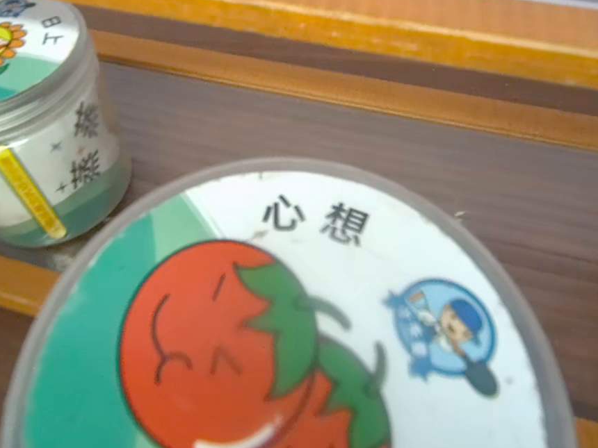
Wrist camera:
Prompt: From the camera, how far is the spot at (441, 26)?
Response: 109 mm

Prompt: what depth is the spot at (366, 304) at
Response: 79 mm

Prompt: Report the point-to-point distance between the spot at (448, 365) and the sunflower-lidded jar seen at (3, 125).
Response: 179 mm

